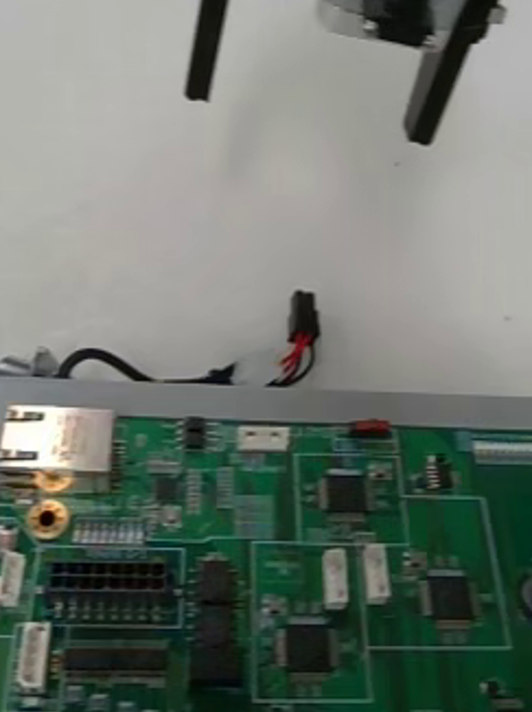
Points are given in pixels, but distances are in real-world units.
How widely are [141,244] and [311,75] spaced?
180 millimetres

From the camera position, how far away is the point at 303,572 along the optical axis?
19.7 cm

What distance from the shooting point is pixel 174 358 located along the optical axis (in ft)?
1.367

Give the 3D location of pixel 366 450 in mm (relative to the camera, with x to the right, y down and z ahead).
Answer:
(25, 23, 215)

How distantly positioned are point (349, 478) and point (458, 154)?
357 millimetres

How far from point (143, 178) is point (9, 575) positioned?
1.068ft

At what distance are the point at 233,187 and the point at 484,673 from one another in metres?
0.343

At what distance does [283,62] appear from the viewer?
54.8 centimetres

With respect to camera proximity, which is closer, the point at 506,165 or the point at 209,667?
the point at 209,667

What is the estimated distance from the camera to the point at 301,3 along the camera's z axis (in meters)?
0.589

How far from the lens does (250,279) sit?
0.449 meters

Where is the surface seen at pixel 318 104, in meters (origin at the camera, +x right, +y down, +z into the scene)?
(0.033, -0.158, 0.529)

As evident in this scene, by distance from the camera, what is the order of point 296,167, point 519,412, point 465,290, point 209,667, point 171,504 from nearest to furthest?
point 209,667, point 171,504, point 519,412, point 465,290, point 296,167

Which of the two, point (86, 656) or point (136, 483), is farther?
point (136, 483)

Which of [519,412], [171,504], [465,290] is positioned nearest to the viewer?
[171,504]

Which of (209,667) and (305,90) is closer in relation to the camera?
(209,667)

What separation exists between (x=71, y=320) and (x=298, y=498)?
24.6 centimetres

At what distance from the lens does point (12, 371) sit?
0.399m

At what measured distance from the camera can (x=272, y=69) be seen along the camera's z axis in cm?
54.4

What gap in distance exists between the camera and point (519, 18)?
0.610m

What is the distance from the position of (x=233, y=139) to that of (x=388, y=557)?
0.352m

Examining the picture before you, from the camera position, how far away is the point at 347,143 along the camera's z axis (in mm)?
511

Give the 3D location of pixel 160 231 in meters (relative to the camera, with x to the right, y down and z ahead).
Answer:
(-0.056, -0.067, 0.458)
